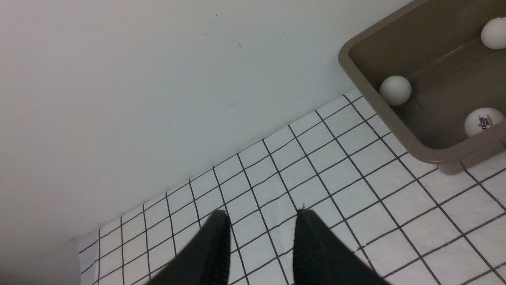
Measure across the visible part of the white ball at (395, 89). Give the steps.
True span ~ 4.0 cm
Opposite edges: (385, 79), (406, 100)
Span in pixels = sqrt((406 - 385)**2 + (100 - 79)**2) = 30 px
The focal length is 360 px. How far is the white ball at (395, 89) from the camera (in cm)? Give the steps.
Depth = focal length * true span / span in pixels = 360 * 4.0 / 30 = 48.0 cm
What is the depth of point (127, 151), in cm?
54.0
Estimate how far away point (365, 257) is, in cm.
39.9
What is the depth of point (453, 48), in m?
0.50
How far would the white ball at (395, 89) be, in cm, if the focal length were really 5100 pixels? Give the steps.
Depth = focal length * true span / span in pixels = 5100 * 4.0 / 30 = 680.0 cm
